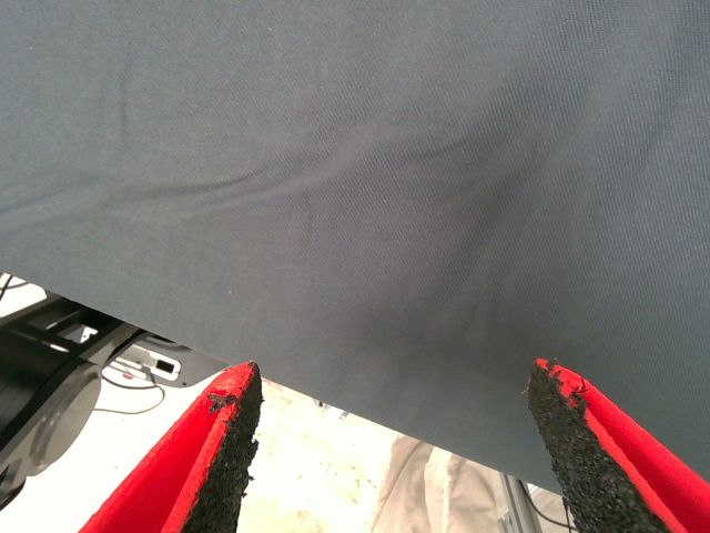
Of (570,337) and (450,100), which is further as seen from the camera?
(570,337)

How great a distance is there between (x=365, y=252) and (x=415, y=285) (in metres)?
0.027

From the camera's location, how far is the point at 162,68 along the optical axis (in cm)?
15.3

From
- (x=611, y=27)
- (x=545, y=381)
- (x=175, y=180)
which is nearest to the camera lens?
(x=545, y=381)

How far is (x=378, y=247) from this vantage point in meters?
0.180

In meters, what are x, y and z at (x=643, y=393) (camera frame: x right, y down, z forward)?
(0.141, 0.058, 0.207)

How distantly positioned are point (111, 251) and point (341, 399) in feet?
0.418

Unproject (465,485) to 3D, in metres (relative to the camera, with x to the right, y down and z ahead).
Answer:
(0.256, 0.498, 1.002)

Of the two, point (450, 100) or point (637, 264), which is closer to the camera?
point (450, 100)

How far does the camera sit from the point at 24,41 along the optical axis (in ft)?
0.497

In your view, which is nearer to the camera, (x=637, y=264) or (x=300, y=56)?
(x=300, y=56)

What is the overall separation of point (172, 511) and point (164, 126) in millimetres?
144

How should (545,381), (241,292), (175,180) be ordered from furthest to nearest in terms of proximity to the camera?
(241,292) → (175,180) → (545,381)

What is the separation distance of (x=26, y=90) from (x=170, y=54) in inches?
2.32

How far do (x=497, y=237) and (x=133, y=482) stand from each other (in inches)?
5.98

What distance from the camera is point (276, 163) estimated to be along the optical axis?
0.546ft

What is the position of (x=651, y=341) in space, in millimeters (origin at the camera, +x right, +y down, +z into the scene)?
(135, 31, 194)

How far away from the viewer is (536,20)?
5.52 inches

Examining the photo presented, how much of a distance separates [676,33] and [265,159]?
0.485ft

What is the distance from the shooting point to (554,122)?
0.154m

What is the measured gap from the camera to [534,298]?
18.7cm

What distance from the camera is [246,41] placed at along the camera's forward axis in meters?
0.148

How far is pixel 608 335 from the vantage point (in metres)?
0.193
